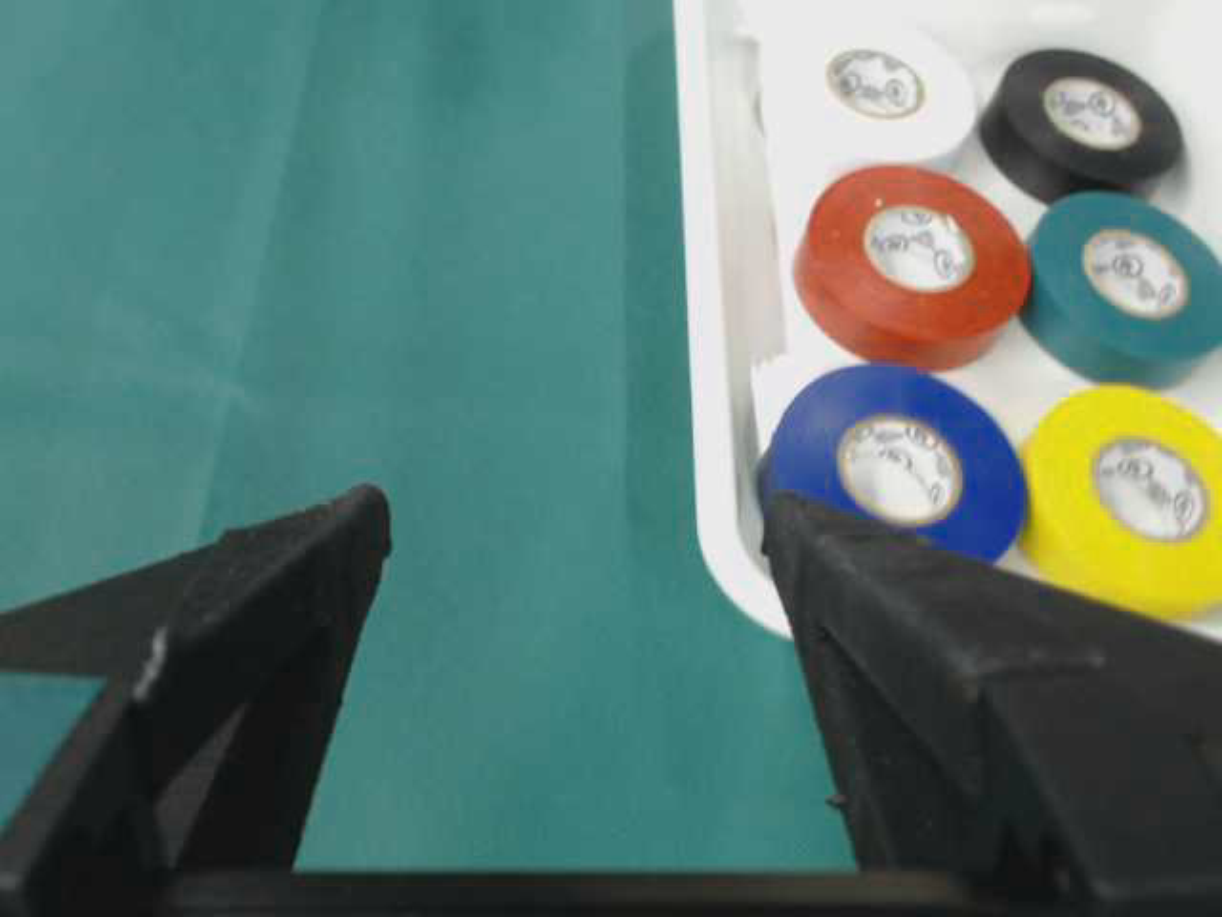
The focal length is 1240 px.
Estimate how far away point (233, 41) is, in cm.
43.9
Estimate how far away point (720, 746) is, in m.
0.327
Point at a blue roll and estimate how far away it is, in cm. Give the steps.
Pixel: (894, 463)
Edge pixels: (782, 424), (1023, 483)
Apparent span = √((1023 − 782)² + (483 − 424)²) = 248 px
Real span ≈ 7.2 cm
Distance from the camera = focal length × real span / apparent span = 1240 × 7.2 / 248 = 36.0 cm
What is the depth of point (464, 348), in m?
0.384
